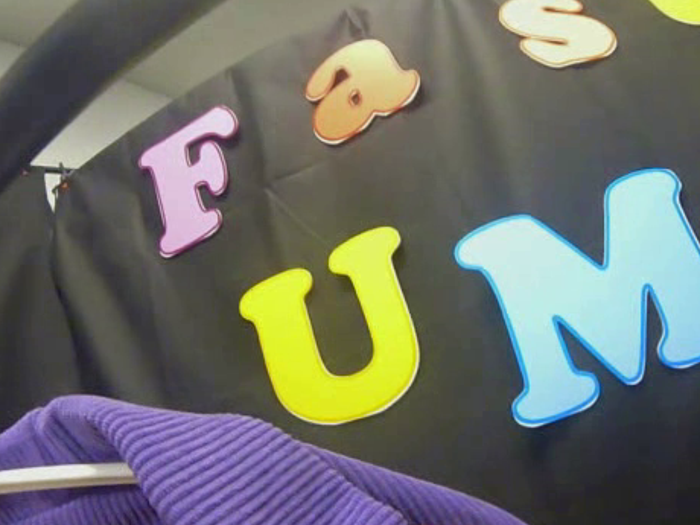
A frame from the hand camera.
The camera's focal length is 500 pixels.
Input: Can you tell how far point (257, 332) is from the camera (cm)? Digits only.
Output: 88.2
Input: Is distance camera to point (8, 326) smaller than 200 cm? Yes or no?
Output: Yes.
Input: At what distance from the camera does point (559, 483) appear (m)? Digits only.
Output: 0.566
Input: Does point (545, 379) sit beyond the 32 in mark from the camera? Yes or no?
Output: No.
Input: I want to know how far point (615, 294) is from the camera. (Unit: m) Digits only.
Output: 0.604
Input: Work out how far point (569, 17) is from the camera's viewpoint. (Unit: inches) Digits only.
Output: 29.5
